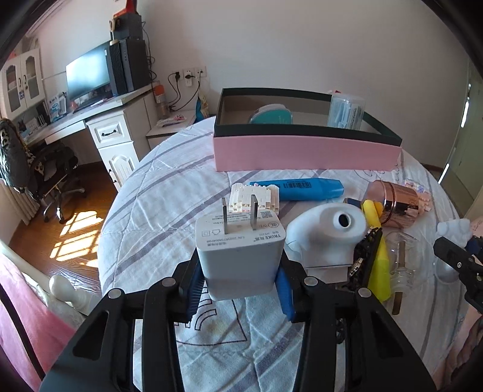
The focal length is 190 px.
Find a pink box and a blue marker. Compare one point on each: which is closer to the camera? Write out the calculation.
Pink box: at (305, 151), depth ≈ 20.8 cm
Blue marker: at (299, 188), depth ≈ 17.9 cm
Depths: 17.9 < 20.8
Closer: blue marker
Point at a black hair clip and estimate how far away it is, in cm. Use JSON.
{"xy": [362, 259], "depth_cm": 10.7}
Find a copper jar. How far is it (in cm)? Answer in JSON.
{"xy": [395, 205], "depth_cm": 13.0}
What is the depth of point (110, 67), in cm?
71.5
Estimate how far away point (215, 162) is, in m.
0.218
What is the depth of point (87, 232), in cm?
101.0
